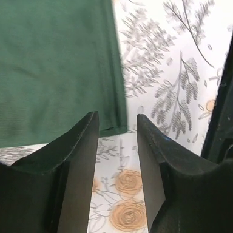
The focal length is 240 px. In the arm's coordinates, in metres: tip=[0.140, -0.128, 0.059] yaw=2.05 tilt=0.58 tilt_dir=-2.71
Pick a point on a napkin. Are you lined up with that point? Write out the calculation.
Napkin: pixel (15, 39)
Where the gripper would land: (115, 93)
Error right in the image ≈ -0.078 m
Error up in the image ≈ 0.044 m
Image right, in the arm's axes = (cos(yaw), sin(yaw)) = (cos(2.05), sin(2.05)) = (-0.461, 0.887)
Image up, in the arm's axes = (-sin(yaw), cos(yaw)) = (-0.887, -0.461)
Move = error right × image right + error up × image up = -0.078 × (-0.461, 0.887) + 0.044 × (-0.887, -0.461) = (-0.003, -0.089) m
Target = tip + move = (0.140, -0.128) + (-0.003, -0.089) = (0.137, -0.217) m
Length of the move = √((-0.003)² + (-0.089)²) = 0.089 m
Lined up (within 0.02 m)? 0.089 ≥ 0.02, so no
